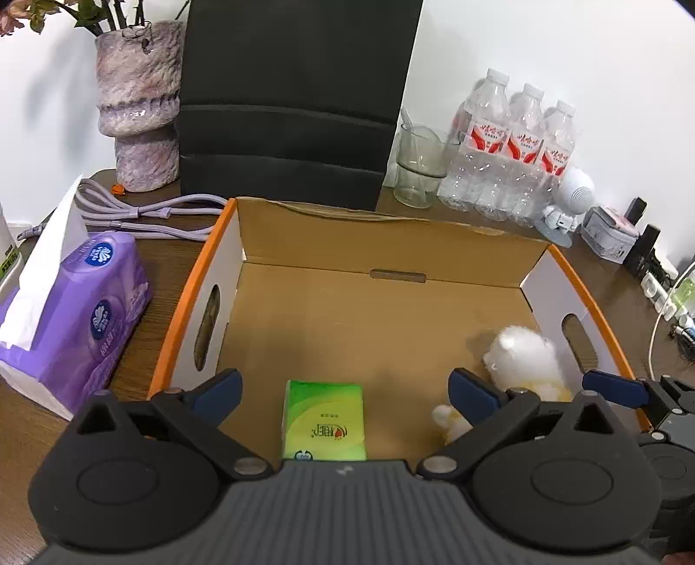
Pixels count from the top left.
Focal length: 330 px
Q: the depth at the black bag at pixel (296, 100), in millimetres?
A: 302 millimetres.
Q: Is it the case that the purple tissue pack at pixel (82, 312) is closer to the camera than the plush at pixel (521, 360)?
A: Yes.
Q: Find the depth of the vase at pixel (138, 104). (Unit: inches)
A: 11.1 inches.
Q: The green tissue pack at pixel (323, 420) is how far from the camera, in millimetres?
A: 184 millimetres.
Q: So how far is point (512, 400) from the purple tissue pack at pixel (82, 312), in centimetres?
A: 22.7 centimetres.
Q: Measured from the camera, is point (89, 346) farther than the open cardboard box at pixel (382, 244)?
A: No.
